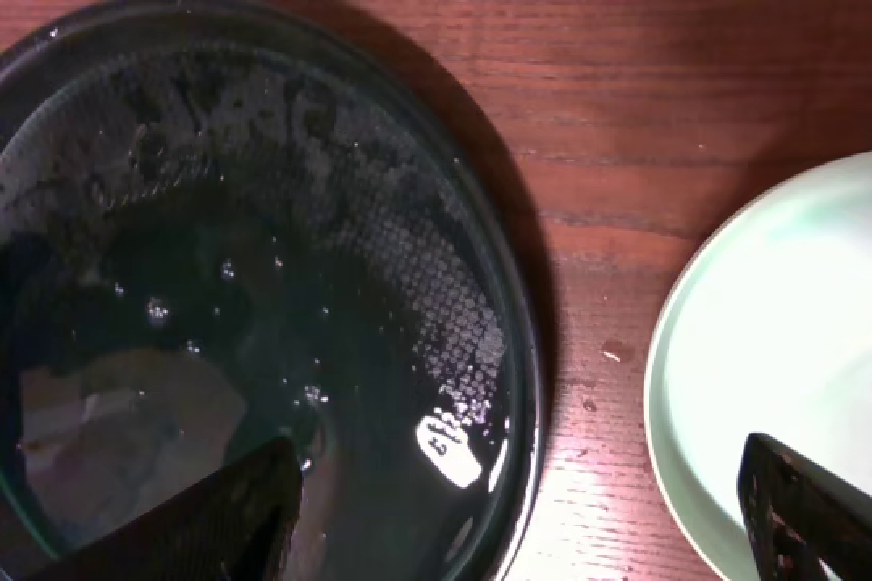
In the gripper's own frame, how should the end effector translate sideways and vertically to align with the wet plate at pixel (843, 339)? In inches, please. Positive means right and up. [5.2, -1.3]
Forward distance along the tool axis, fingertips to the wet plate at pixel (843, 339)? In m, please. 0.111
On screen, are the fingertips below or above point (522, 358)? below
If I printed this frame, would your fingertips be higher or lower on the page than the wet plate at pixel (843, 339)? lower
